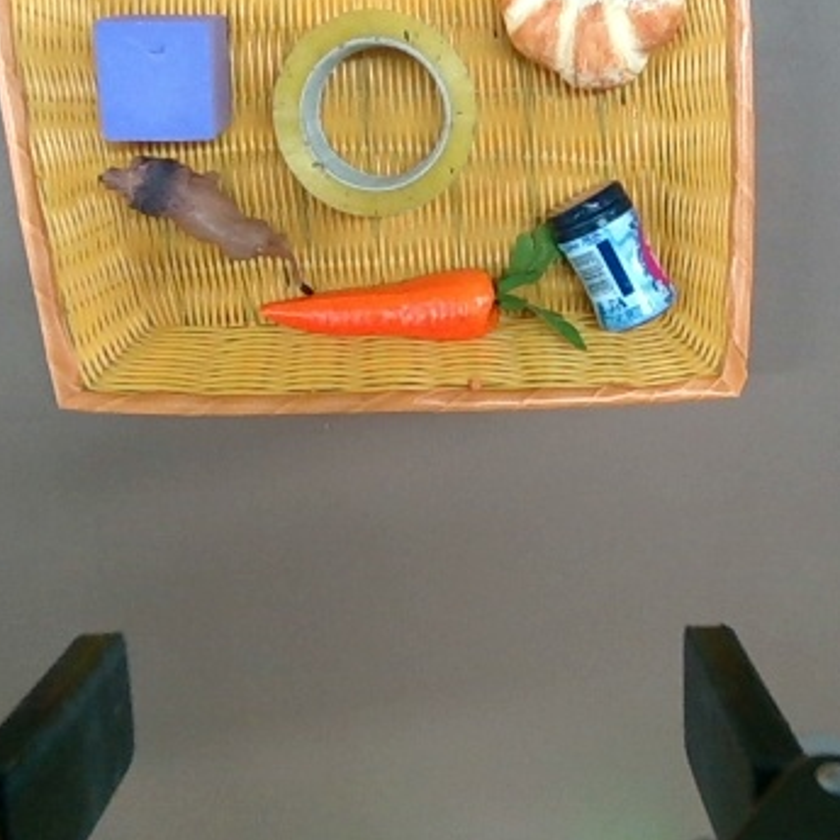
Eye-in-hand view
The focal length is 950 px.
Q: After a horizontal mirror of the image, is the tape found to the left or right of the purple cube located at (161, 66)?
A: left
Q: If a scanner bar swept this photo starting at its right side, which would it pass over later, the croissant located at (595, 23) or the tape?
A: the tape
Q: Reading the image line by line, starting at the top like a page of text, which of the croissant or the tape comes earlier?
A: the croissant
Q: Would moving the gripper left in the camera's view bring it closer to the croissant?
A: no
